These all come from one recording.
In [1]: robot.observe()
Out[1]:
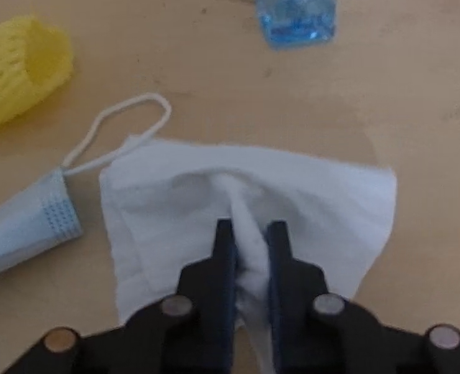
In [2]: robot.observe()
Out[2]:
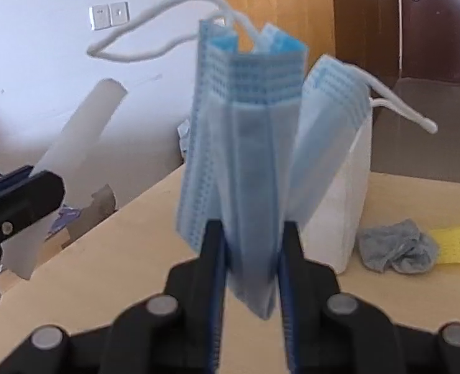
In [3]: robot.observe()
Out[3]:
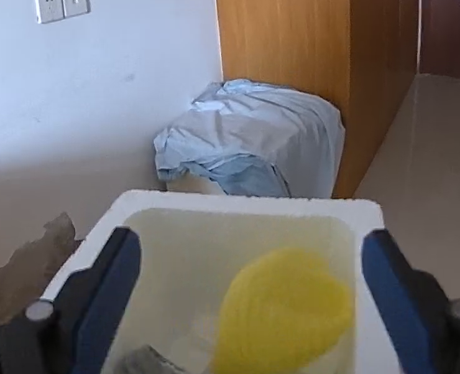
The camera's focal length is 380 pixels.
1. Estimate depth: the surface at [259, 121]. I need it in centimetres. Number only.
132.0
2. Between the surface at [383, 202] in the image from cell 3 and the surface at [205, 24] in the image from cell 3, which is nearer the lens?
surface at [205, 24] in the image from cell 3
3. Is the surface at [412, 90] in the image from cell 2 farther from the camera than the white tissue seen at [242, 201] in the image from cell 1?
Yes.
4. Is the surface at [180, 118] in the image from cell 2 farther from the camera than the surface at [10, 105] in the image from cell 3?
Yes.
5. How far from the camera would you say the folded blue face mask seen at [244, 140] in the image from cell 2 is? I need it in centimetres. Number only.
8.5
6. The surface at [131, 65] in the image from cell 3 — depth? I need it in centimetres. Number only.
120.1
